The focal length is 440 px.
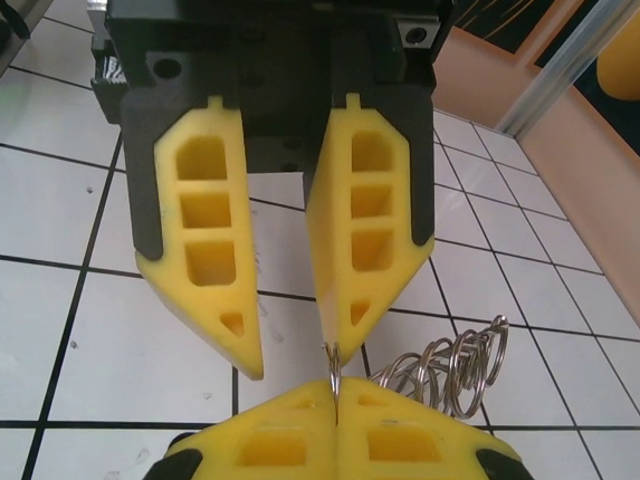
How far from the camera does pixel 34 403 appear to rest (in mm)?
228

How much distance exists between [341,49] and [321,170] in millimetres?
32

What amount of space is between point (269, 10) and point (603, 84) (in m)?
0.757

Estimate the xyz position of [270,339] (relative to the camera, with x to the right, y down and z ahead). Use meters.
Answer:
(-0.034, 0.070, 0.310)

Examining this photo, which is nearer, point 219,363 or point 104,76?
point 104,76

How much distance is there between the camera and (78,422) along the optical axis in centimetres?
23.0

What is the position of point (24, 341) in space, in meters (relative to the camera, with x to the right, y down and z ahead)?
(-0.164, 0.056, 0.245)

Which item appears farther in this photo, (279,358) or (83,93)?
(83,93)

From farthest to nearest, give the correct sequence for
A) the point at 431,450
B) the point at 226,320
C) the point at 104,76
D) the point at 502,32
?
the point at 502,32 → the point at 104,76 → the point at 226,320 → the point at 431,450

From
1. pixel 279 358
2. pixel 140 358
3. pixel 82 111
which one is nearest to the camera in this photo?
pixel 140 358

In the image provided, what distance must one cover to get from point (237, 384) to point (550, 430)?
265 mm

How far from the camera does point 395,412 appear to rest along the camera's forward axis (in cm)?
7.4

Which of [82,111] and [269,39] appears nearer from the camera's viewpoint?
[269,39]

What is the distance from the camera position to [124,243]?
0.312 m

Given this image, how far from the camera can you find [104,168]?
0.350 meters

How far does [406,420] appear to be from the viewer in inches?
2.81

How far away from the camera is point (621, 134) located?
0.640 meters

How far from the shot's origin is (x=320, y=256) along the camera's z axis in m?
0.129

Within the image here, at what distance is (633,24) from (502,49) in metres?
0.187

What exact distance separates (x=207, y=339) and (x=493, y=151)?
0.688 metres

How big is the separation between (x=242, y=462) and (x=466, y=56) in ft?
2.508

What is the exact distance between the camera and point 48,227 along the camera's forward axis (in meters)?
0.297

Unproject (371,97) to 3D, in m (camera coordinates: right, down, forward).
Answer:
(0.013, -0.036, 0.111)
